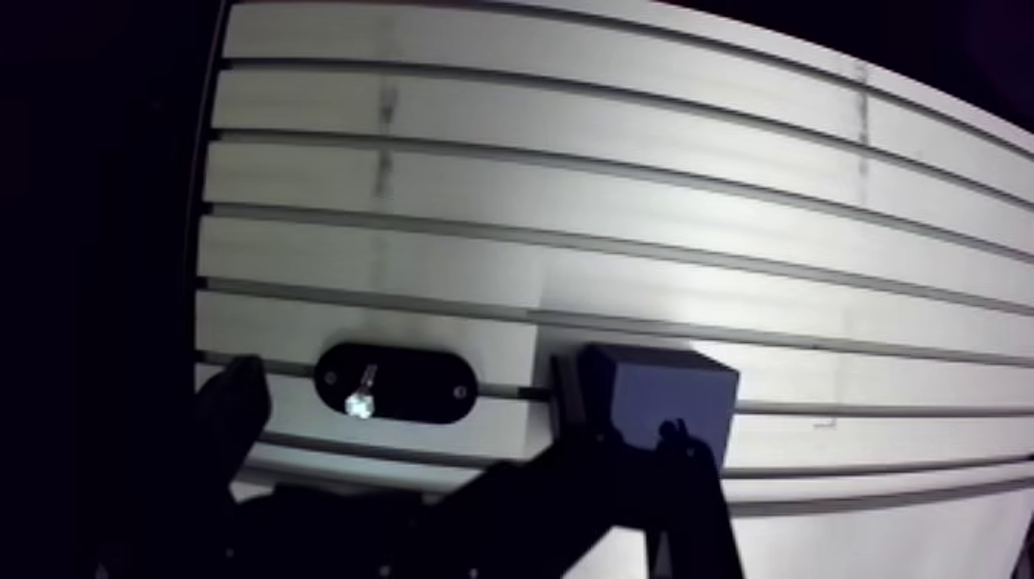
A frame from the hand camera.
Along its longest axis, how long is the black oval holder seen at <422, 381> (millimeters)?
104 millimeters

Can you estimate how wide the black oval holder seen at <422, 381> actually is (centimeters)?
4.4 centimeters

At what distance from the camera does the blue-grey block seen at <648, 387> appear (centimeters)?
31.1 centimeters

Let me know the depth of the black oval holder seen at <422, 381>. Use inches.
14.2 inches

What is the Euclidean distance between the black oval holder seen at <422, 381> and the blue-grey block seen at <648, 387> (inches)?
5.4 inches

